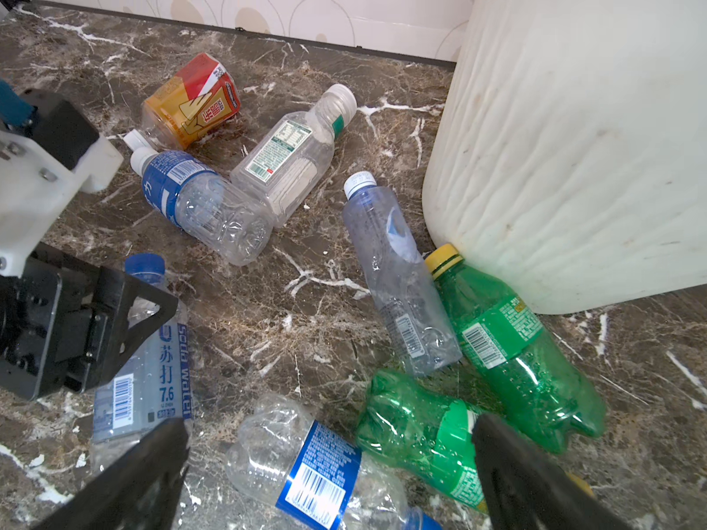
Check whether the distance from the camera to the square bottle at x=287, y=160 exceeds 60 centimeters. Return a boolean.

False

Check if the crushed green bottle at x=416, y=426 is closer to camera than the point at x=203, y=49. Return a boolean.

True

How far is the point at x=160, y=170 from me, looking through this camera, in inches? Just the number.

10.4

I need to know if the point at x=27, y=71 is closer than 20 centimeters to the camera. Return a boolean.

False

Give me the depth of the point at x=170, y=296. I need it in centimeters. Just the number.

22.4

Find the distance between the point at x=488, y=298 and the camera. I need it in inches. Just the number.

9.7

